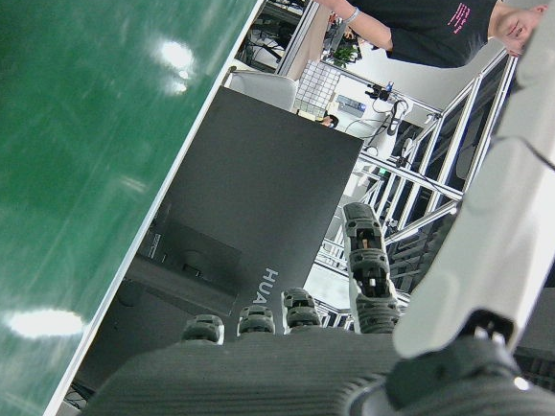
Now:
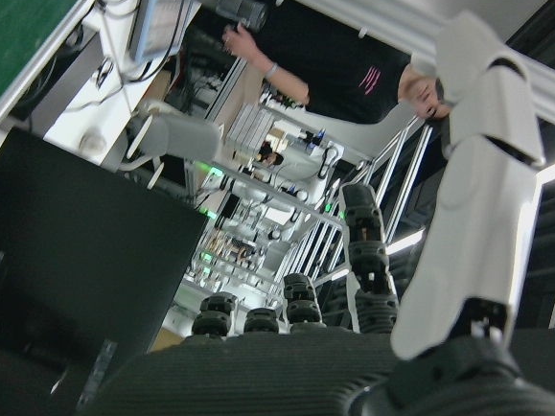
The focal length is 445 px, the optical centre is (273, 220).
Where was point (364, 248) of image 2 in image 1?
moved
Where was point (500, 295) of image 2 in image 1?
on the gripper
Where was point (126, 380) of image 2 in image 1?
on the gripper
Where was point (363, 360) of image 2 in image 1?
on the gripper
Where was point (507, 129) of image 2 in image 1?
moved
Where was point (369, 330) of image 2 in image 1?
on the gripper
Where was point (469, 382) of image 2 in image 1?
on the gripper
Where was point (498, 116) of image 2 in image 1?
moved
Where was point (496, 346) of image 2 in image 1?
on the gripper
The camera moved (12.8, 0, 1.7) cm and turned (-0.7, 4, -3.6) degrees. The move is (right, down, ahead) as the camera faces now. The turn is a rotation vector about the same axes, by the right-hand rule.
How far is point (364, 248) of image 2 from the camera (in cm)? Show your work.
In image 1: it moved, so can't triangulate
Depth: about 19.5 cm
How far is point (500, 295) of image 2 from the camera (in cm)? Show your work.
In image 1: it moves with the camera, so can't triangulate
Depth: about 7.0 cm
